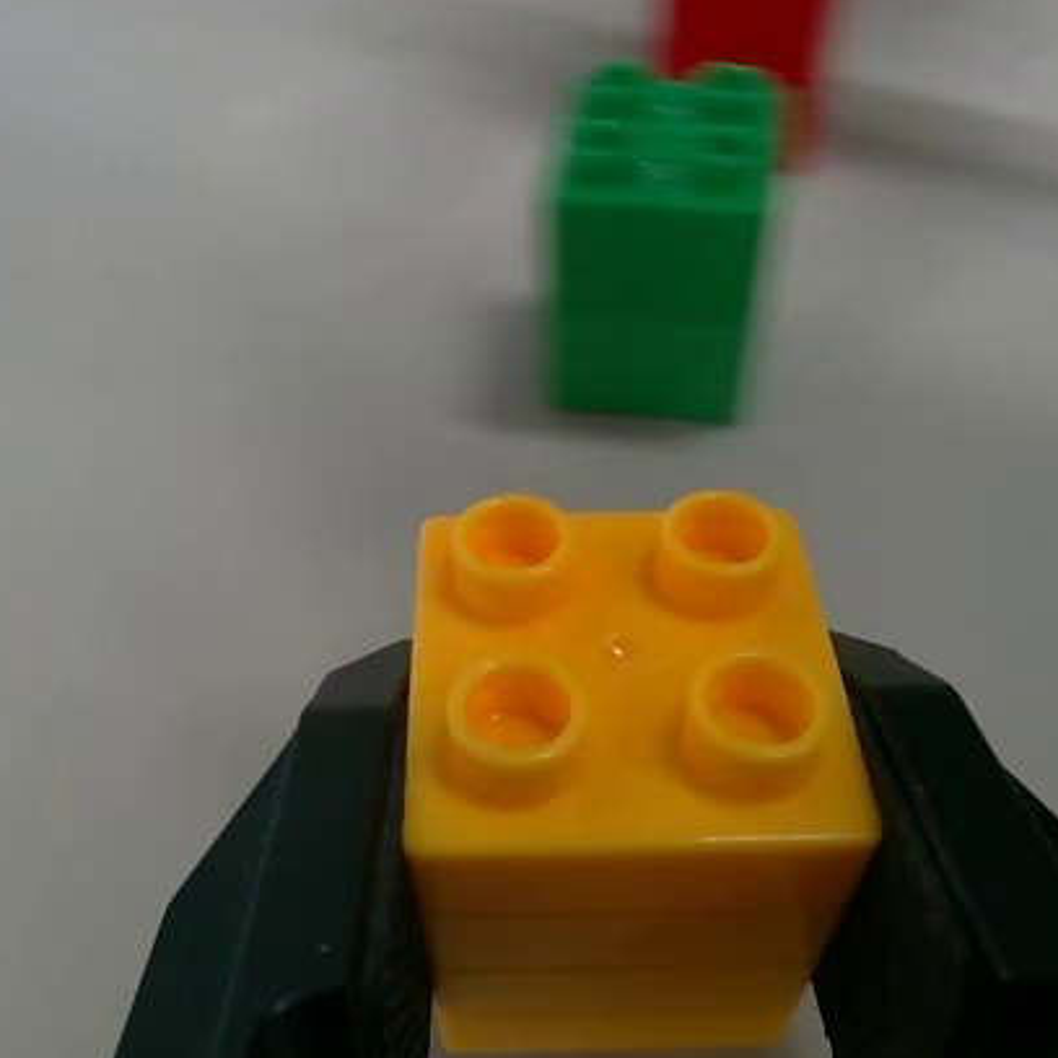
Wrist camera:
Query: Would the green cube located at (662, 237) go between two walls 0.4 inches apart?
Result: nope
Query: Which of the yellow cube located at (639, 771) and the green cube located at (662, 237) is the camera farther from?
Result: green cube
